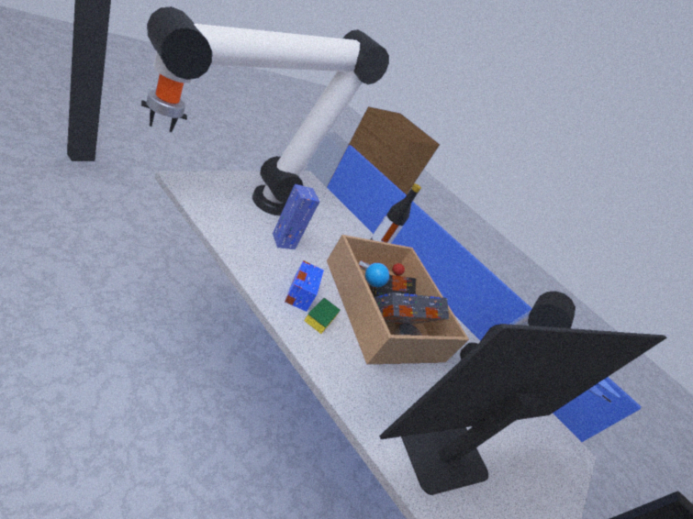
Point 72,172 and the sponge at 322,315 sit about 2.25m from each other.
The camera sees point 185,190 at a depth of 1.21m.
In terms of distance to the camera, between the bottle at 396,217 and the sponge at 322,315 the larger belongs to the bottle.
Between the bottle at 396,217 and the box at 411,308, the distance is 0.43m.
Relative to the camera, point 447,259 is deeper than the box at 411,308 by 0.55m.
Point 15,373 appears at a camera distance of 1.46m.
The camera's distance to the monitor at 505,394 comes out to 0.74m.
